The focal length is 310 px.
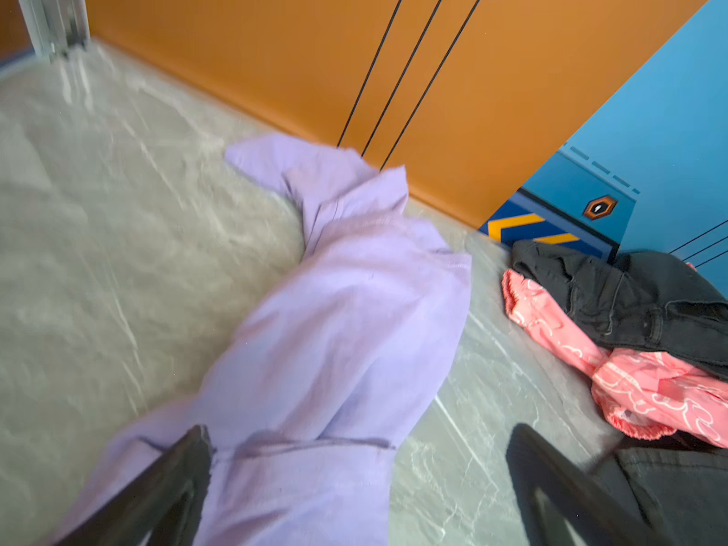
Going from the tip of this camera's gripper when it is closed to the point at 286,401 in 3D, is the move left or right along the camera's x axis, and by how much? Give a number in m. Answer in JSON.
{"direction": "left", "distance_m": 0.048}

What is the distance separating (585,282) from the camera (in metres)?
0.495

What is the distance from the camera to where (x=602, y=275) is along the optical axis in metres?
0.500

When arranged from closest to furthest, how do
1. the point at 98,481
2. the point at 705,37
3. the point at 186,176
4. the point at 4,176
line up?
the point at 98,481 → the point at 4,176 → the point at 186,176 → the point at 705,37

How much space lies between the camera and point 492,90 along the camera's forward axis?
14.86 inches

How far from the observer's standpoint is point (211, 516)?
167mm

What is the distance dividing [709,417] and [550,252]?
0.272 metres

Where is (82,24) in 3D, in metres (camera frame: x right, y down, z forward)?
(-0.331, -0.273, 0.353)

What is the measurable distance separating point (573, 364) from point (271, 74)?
0.514 meters

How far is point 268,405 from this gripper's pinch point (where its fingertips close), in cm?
11.2

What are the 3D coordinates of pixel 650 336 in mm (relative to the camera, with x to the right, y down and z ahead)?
(383, 79, 412)

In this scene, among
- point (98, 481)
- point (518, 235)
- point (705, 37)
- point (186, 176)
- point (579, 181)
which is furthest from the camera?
point (518, 235)

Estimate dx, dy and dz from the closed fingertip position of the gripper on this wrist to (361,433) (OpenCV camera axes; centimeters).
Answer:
(-0.1, 5.8, 12.6)

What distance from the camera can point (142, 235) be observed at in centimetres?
24.9

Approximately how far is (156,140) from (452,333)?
0.348 m

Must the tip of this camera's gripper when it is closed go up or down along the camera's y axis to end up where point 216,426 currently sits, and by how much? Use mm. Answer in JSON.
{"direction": "down", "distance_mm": 32}

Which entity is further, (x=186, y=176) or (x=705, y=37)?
(x=705, y=37)

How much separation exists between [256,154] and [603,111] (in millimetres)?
431

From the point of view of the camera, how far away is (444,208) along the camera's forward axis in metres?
0.513

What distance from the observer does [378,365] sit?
0.238 metres

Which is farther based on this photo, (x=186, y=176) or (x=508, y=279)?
(x=508, y=279)

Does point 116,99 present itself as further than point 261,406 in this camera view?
Yes

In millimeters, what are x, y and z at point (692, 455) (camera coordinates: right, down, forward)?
(360, 187, 340)

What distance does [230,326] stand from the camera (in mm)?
243

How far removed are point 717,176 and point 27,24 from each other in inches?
34.91

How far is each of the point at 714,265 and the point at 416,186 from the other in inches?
22.43

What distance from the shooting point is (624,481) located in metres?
0.326
